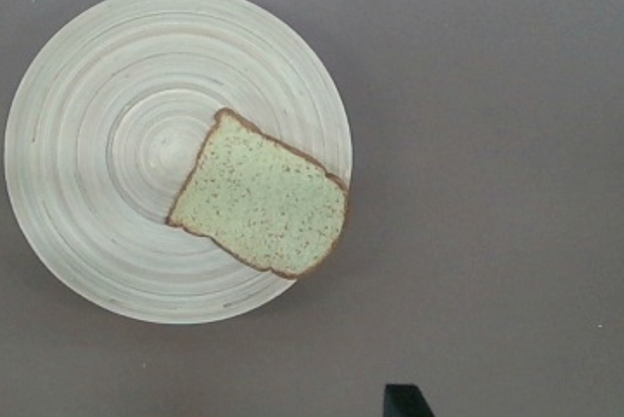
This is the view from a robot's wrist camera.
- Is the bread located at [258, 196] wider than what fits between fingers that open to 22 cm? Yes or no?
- no
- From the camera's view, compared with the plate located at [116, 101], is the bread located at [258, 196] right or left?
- right
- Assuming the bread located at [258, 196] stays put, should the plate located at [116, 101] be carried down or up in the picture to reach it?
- down
